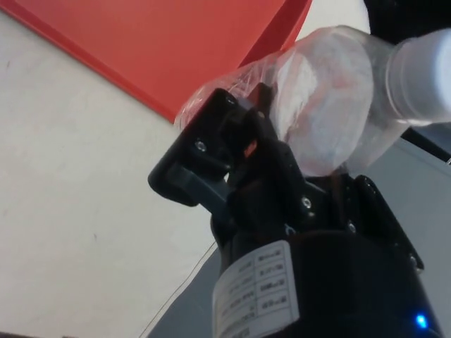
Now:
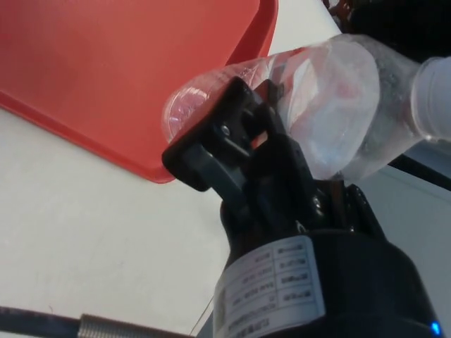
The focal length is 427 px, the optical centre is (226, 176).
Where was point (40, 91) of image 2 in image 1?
[113, 49]
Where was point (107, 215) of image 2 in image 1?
[150, 159]
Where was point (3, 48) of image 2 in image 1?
[89, 10]
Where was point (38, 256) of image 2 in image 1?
[93, 191]
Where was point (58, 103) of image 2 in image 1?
[126, 60]
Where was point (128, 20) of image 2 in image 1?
out of view
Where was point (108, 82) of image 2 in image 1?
[168, 43]
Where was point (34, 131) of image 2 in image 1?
[104, 84]
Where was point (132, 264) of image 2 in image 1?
[163, 202]
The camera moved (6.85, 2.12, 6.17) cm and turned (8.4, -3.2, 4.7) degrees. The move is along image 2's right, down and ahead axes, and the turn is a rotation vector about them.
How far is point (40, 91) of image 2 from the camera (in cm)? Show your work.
In image 1: (113, 49)
Lens distortion: small
Without the rotation = (113, 49) rotated by (-8.4, 3.2, -4.7) degrees = (134, 124)
Parallax in x = 134 − 40 = 94 px
Pixels from centre = 134 − 226 = -92 px
Depth = (focal length × move right − pixels from centre × move ahead) / parallax = (427 × 6.85 − (-92) × 6.17) / 94 = (2924.95 − (-567.64)) / 94 = 3492.59 / 94 = 37.2 cm
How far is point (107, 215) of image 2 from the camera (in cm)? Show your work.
In image 1: (150, 159)
Lens distortion: small
Without the rotation = (150, 159) rotated by (-8.4, 3.2, -4.7) degrees = (175, 227)
Parallax in x = 175 − 107 = 68 px
Pixels from centre = 175 − 226 = -51 px
Depth = (focal length × move right − pixels from centre × move ahead) / parallax = (427 × 6.85 − (-51) × 6.17) / 68 = (2924.95 − (-314.67)) / 68 = 3239.62 / 68 = 47.6 cm
